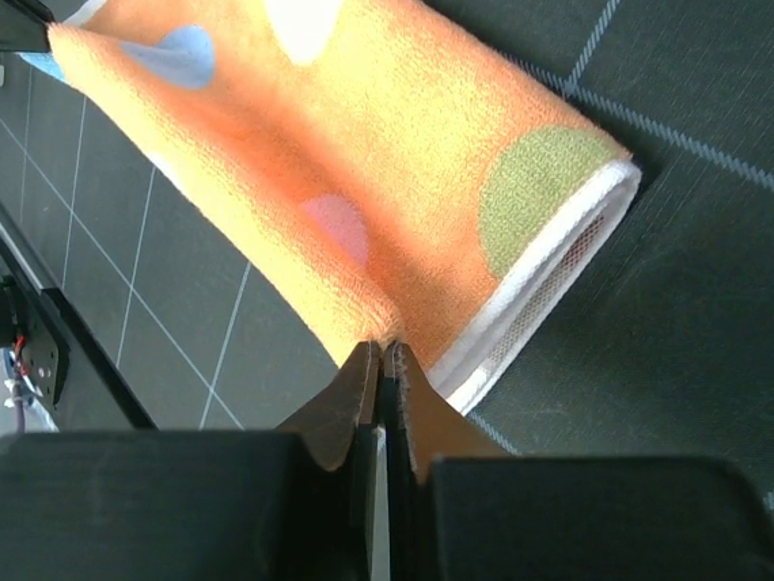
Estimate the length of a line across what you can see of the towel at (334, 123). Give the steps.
Real size: about 9.7 cm
Edges: (239, 247), (426, 6)
Apparent size = sqrt((426 - 239)^2 + (247 - 6)^2) = 305 px
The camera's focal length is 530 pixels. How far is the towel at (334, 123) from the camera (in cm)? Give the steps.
Distance from the camera = focal length * real size / apparent size = 530 * 9.7 / 305 = 16.9 cm
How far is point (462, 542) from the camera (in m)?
0.030
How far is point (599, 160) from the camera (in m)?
0.131
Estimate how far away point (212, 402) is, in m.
0.305
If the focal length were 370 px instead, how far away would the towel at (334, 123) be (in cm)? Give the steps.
Distance from the camera = focal length * real size / apparent size = 370 * 9.7 / 305 = 11.8 cm
